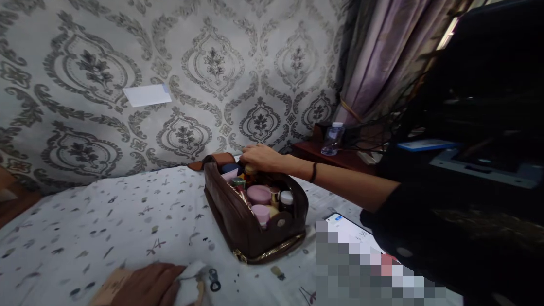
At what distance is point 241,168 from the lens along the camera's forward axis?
0.45m

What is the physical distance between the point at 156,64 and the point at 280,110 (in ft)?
1.75

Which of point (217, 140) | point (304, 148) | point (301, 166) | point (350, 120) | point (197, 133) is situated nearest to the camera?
point (301, 166)

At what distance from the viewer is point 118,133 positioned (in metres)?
0.41

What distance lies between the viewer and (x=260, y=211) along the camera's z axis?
0.28 m

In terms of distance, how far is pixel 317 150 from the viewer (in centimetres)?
77.4

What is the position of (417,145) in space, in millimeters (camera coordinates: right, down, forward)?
(362, -30, 522)

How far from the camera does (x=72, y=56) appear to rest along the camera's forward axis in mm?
250

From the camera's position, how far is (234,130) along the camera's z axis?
65.6cm

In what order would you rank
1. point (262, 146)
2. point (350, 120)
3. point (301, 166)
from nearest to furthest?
point (301, 166) < point (262, 146) < point (350, 120)

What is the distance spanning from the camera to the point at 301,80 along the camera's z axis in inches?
27.95

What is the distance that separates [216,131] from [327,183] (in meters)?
0.49

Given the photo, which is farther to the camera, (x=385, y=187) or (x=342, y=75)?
(x=342, y=75)

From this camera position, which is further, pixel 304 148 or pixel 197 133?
pixel 304 148

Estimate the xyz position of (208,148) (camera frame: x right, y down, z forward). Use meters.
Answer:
(-0.281, -0.024, 0.641)

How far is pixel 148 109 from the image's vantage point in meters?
0.42

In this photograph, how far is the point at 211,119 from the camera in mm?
570

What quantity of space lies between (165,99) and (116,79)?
0.14 meters

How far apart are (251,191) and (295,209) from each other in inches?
3.88

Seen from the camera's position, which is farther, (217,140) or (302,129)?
(302,129)

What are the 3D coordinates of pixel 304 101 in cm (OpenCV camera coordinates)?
(14.8, -33.0, 79.1)

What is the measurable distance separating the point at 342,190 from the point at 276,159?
0.12 m

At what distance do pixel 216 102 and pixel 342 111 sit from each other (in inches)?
27.25
